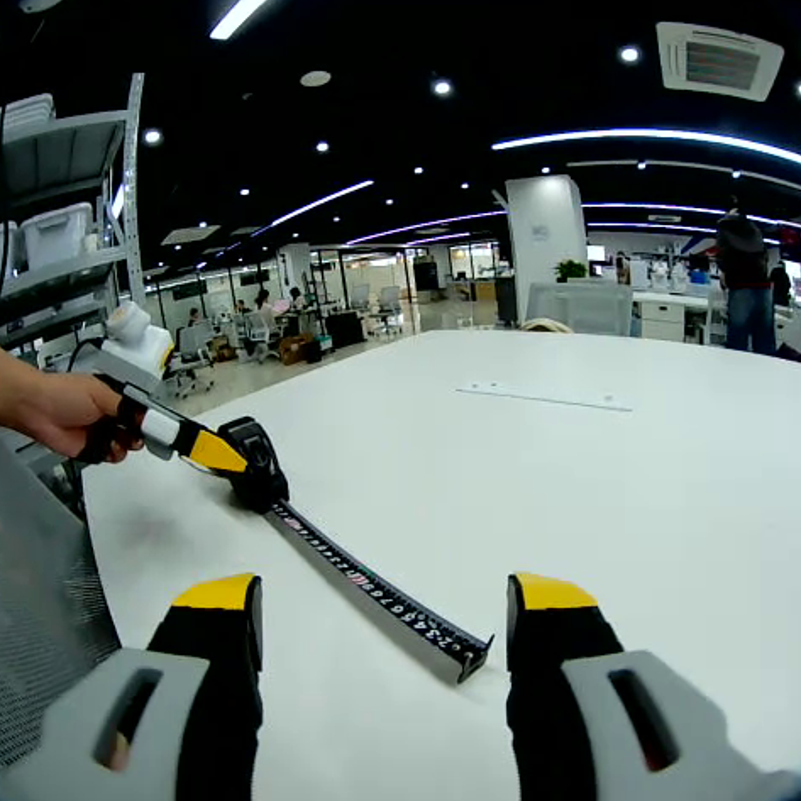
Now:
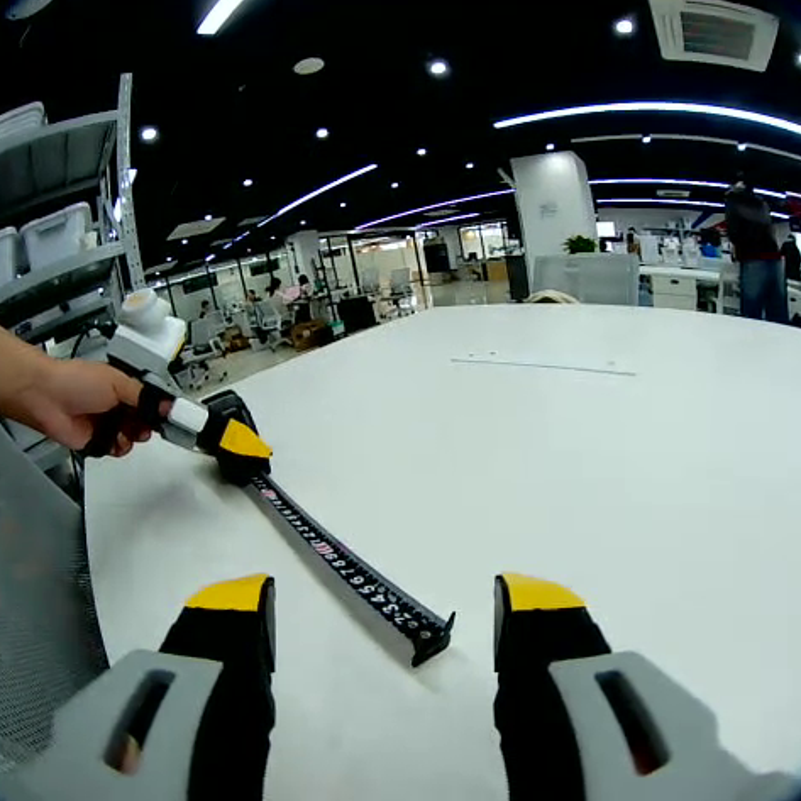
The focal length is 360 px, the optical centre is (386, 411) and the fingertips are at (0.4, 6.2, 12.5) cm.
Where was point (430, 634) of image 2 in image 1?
[472, 654]
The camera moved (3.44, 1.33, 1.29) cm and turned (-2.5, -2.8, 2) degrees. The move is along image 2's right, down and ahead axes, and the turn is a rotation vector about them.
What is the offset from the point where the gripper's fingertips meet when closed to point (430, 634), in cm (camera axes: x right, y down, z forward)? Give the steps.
Same point in image 1: (472, 654)
Lens distortion: too large to triangulate
Depth by eye ≈ 14.1 cm
Right of the camera ≈ 2.0 cm
Down from the camera ≈ 10.2 cm
Offset = (right, down, depth) − fingertips = (2.0, 10.2, 14.1) − (0.4, 6.2, 12.5) = (1.6, 4.0, 1.6) cm
Would closing now pinch that exact spot? no
